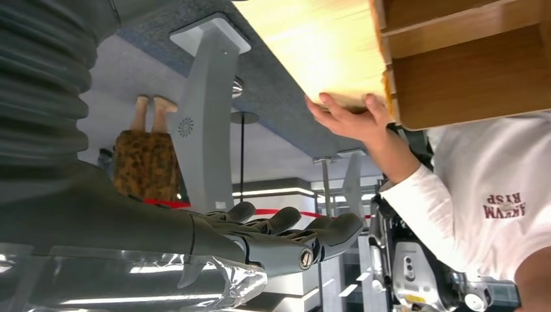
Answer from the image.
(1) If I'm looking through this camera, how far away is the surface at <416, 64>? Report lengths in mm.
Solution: Roughly 222 mm.
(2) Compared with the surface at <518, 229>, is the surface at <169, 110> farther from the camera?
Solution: Yes.
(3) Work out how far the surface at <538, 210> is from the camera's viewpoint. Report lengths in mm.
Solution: Roughly 640 mm.
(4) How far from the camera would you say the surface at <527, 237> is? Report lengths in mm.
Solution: Roughly 647 mm.
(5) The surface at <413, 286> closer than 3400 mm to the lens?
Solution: Yes.
